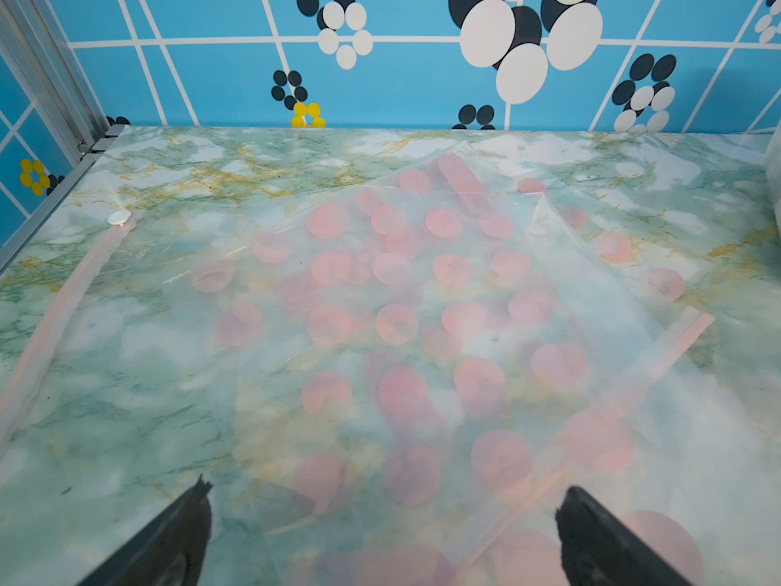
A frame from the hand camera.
How far forward until the jaws are level with the zip-top bag at (403, 311)?
(A) 72 millimetres (B) 278 millimetres (C) 142 millimetres
C
Measure the sideways offset of the zip-top bag at (403, 311) from the jaws.
Right: 16 millimetres.
how far ahead of the gripper tips is the pink zipper strip at (15, 378) along its axis
(A) 23 millimetres (B) 48 millimetres (C) 99 millimetres (D) 203 millimetres
C
What is the lateral distance, with direction, from the gripper tips to the pink zipper strip at (15, 378)?
(A) left: 203 millimetres (B) right: 203 millimetres
A
